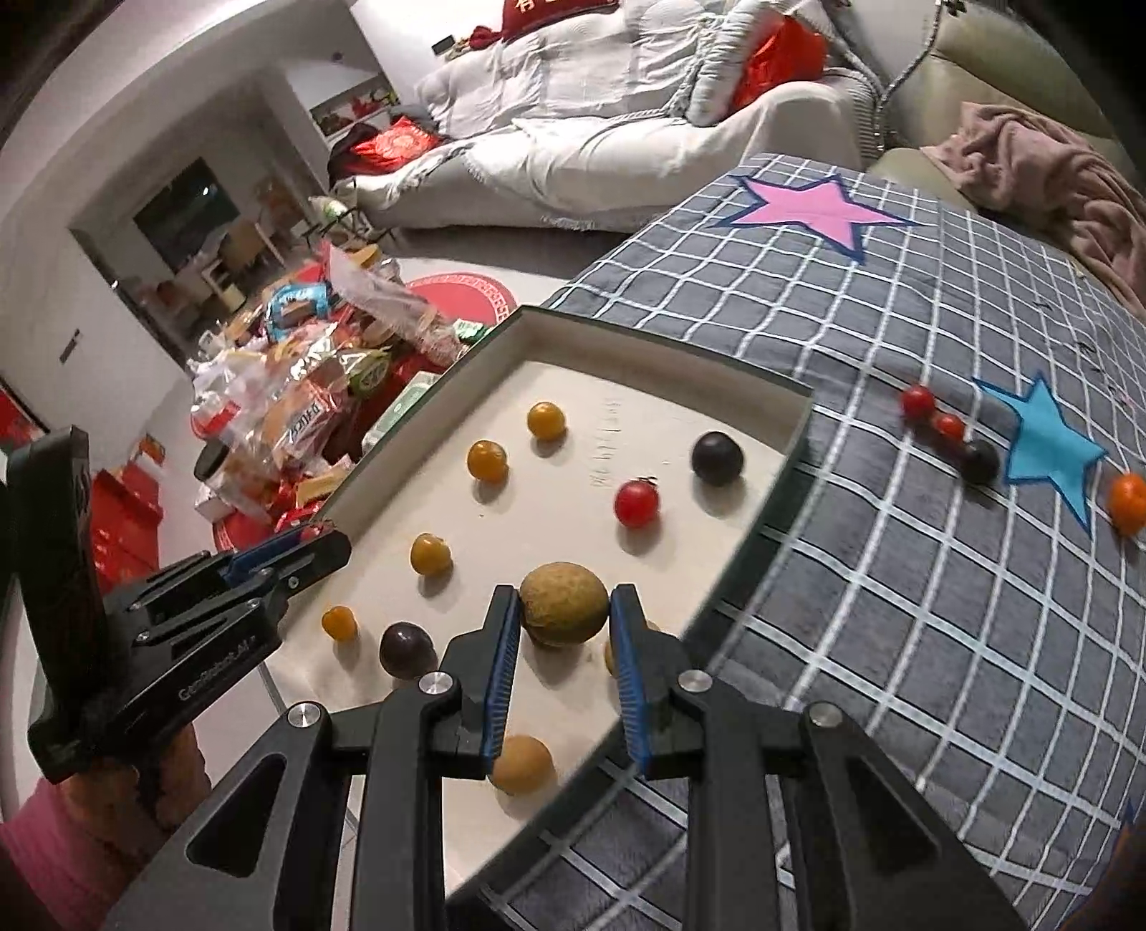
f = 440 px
A gripper closing on the red tomato needs an opening of about 0.8 in.
The distance of the brown longan at (562, 605) from the grey checked cloth at (931, 609) is about 6.8 in.
